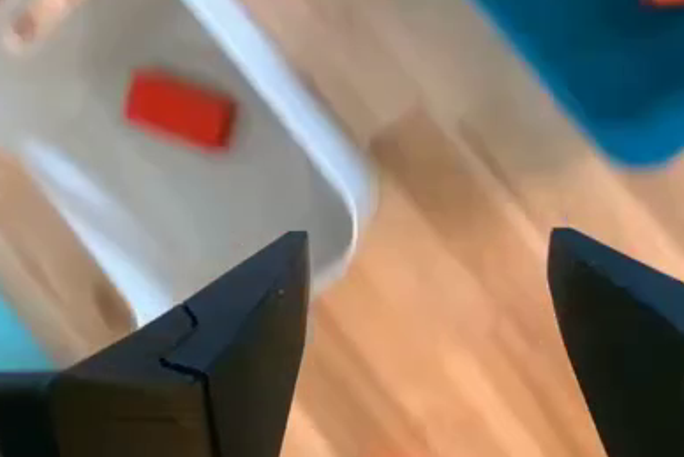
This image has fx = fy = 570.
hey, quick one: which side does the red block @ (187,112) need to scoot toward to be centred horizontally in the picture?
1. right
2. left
1
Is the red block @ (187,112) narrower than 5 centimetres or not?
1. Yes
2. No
1
